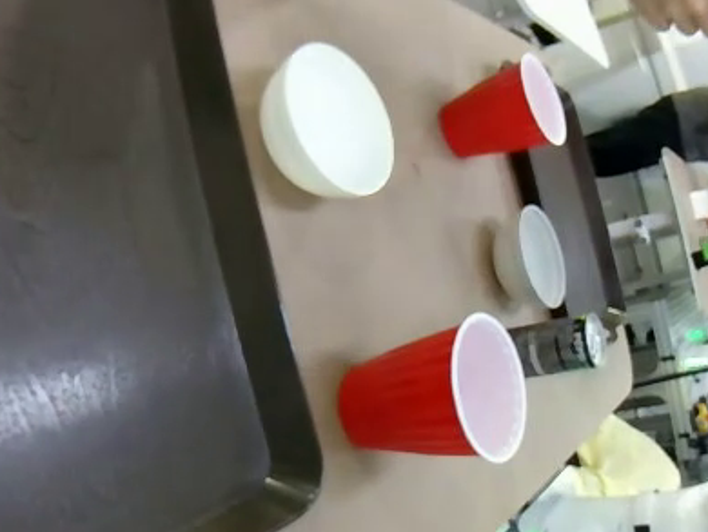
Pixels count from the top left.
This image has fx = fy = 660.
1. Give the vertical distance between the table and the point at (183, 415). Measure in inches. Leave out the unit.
0.0
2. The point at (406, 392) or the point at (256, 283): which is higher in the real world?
point at (406, 392)
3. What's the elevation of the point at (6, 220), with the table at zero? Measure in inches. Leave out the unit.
0.0
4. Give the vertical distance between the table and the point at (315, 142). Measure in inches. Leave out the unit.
1.9
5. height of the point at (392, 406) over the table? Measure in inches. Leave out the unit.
2.0
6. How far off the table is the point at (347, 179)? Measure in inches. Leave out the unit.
1.9
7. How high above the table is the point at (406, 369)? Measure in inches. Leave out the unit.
2.5
